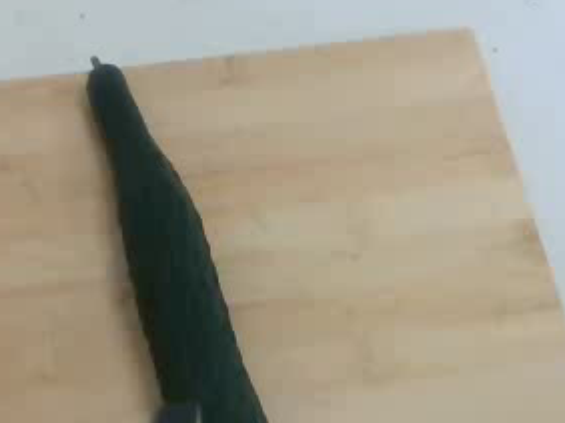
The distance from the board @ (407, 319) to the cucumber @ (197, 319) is 9.4 centimeters.
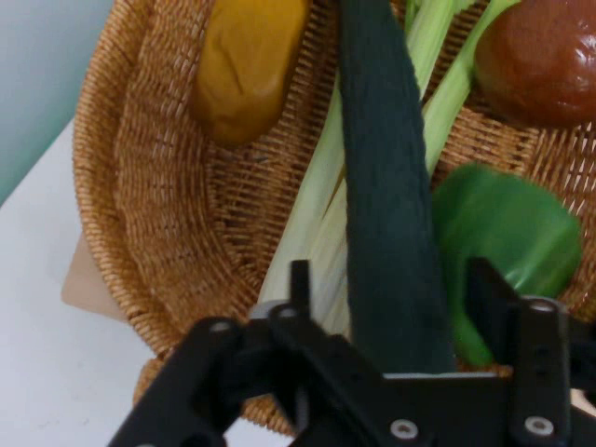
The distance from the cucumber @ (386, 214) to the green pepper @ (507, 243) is 6.6 centimeters.
